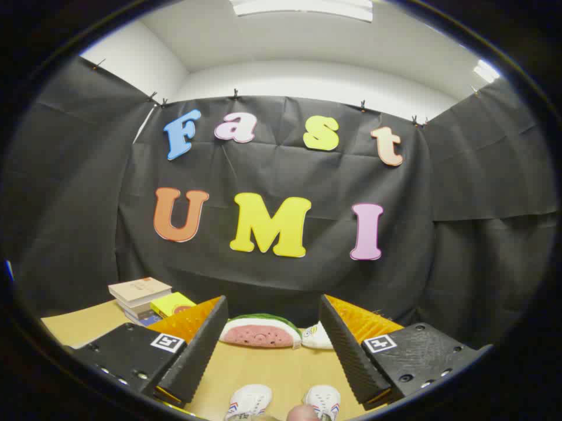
From where this photo was taken, how far away is the surface at (209, 209)?
[A] 88.9 centimeters
[B] 161.7 centimeters
[C] 294.1 centimeters
[D] 48.9 centimeters
Answer: A
What distance is there between the surface at (209, 209) and the surface at (148, 237)?
[A] 41.5 centimeters
[B] 78.4 centimeters
Answer: A
Please report the distance between the lens and the surface at (233, 195).
[A] 90.0 centimeters
[B] 179.2 centimeters
[C] 356.5 centimeters
[D] 709.2 centimeters
Answer: A
